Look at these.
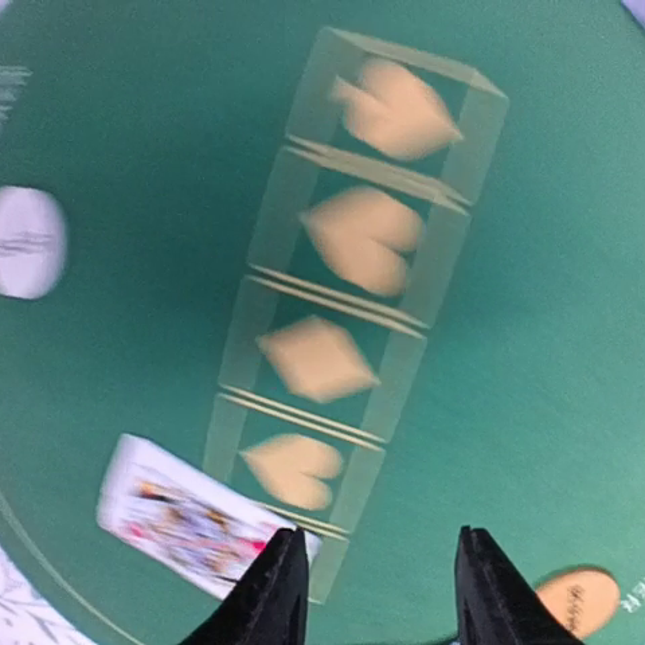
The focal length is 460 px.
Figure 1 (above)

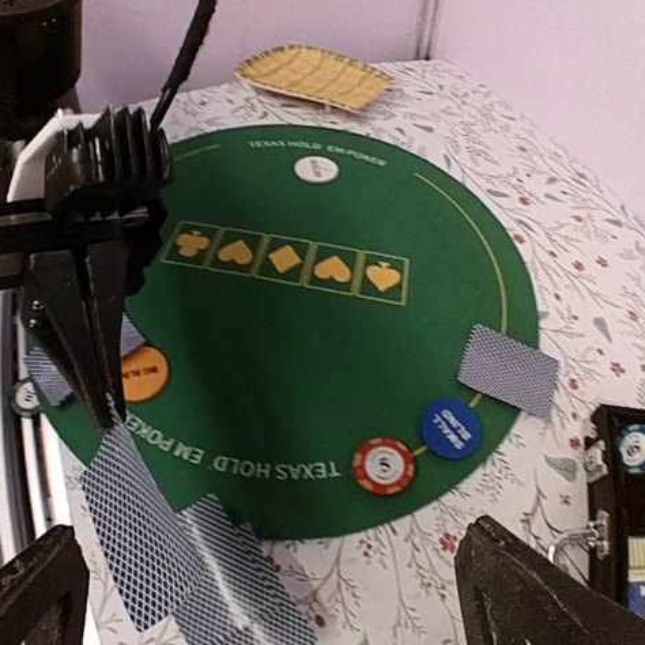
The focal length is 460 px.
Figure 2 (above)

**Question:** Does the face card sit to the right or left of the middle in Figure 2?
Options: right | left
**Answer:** right

